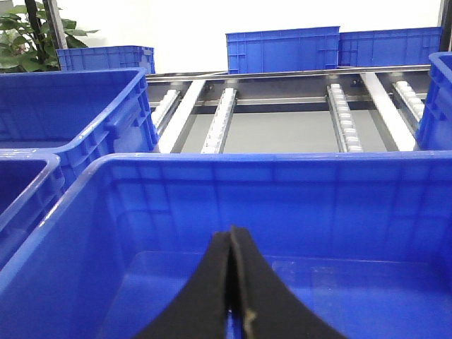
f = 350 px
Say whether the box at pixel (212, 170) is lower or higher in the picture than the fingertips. higher
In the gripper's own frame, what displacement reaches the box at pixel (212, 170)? 15 mm to the left, 75 mm down, 264 mm forward
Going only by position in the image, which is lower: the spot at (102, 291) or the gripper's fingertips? the spot at (102, 291)
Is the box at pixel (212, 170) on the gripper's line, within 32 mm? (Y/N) N
